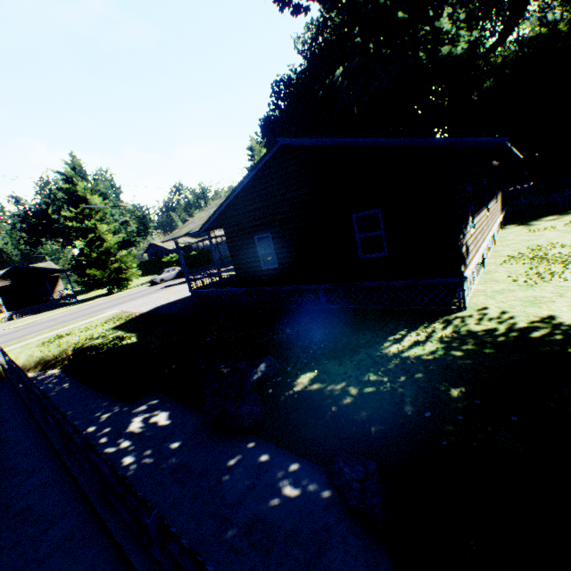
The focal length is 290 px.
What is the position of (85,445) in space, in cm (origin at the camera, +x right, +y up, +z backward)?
(-315, -252, -448)

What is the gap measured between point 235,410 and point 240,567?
2.95 meters

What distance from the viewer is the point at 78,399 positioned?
11359 millimetres

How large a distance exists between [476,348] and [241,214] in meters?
10.5

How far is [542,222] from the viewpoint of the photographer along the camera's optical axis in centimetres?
1892

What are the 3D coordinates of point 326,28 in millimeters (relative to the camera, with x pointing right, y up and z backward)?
(1660, 10298, -11422)

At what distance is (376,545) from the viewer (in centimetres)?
415

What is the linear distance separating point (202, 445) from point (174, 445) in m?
0.85

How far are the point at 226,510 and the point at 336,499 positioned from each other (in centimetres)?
204

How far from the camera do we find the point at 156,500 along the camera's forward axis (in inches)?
229

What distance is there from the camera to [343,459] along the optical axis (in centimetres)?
529

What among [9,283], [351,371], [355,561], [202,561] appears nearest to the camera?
[202,561]

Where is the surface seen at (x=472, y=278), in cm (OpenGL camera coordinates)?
(673, 24, -1028)

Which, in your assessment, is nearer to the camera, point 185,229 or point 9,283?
point 185,229

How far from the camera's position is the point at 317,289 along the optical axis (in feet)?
39.5

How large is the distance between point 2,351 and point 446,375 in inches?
682

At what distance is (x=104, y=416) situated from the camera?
957cm

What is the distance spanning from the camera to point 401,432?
15.7 feet

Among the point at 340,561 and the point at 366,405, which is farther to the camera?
the point at 366,405

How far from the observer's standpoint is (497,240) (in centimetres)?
1694

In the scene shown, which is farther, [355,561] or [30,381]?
[30,381]

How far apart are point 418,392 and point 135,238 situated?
60818 mm

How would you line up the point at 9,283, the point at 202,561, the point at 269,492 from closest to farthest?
the point at 202,561, the point at 269,492, the point at 9,283
